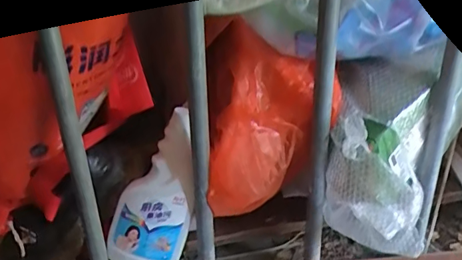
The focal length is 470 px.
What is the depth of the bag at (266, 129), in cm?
56.9
